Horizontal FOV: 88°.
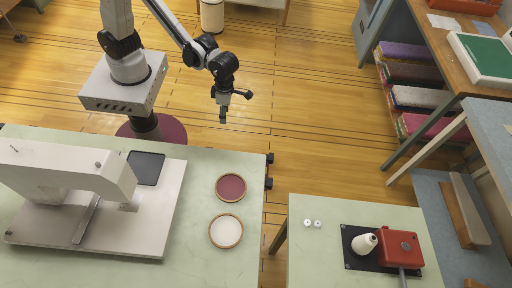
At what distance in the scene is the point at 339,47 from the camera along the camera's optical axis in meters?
3.044

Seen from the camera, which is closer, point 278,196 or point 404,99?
point 278,196

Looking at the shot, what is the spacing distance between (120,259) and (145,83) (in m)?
0.787

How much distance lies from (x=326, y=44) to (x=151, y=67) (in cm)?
229.2

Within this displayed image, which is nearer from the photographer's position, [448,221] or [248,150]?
[448,221]

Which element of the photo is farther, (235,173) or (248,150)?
(248,150)

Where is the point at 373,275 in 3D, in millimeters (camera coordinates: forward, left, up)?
(933, -411, -460)

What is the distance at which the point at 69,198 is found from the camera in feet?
3.076

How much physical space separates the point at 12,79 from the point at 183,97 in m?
1.449

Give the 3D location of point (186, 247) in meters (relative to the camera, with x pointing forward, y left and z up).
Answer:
(0.923, 0.241, -0.358)

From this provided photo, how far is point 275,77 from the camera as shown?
8.662 feet

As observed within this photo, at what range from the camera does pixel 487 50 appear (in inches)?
60.45

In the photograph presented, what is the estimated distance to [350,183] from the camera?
2038 mm

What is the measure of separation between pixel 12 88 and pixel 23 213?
1.957 metres

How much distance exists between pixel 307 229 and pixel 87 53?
2.669 metres

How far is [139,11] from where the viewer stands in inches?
119.85

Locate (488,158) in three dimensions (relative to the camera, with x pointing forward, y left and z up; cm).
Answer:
(119.5, -104.2, -6.5)

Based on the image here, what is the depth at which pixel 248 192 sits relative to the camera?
1.064 metres

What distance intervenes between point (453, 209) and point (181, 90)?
7.376 ft

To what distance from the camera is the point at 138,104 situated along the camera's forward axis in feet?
3.987

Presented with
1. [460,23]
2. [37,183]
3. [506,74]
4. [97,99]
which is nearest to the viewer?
[37,183]

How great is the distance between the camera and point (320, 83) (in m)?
2.658

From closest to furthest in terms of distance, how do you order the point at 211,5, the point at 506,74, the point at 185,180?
1. the point at 185,180
2. the point at 506,74
3. the point at 211,5
